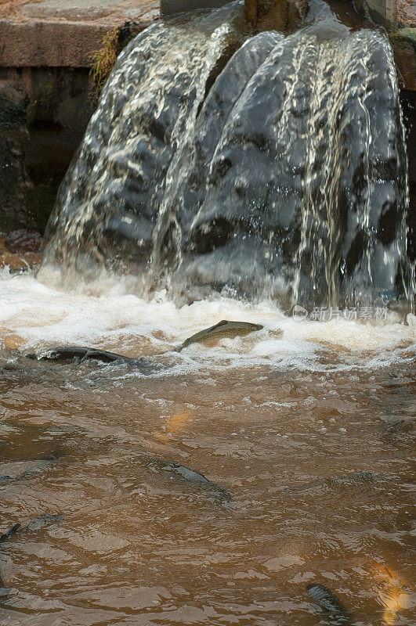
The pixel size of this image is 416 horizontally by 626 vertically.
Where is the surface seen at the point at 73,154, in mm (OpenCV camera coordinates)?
(-1163, -1369, 11109)

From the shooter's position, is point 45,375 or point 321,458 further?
point 45,375

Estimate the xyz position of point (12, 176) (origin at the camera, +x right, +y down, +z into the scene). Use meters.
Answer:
(-1.75, -1.22, 11.47)

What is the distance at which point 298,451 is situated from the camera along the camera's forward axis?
3.90m

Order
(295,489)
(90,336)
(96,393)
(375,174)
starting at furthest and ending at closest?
1. (375,174)
2. (90,336)
3. (96,393)
4. (295,489)

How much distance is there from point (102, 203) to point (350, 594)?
6.77 metres

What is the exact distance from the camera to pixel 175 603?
2.48m

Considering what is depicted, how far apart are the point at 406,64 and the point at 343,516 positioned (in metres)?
6.14

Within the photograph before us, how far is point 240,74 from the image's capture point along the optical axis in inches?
345

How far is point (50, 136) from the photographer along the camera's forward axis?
1117cm

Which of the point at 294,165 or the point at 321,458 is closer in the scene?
the point at 321,458

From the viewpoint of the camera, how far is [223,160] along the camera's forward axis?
27.2 feet

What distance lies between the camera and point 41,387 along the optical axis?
500 centimetres

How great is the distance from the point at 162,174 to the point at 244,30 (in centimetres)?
130

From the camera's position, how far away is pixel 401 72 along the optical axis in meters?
8.75

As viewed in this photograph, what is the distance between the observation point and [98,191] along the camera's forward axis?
9.18 m

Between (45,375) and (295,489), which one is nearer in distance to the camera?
(295,489)

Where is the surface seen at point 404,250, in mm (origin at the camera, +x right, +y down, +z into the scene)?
(1180, -374, 7723)

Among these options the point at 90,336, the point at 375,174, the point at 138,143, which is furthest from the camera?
the point at 138,143

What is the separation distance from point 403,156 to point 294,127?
780 millimetres

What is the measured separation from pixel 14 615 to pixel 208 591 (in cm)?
39

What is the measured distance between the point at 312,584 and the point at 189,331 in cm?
422

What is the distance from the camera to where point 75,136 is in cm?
1102
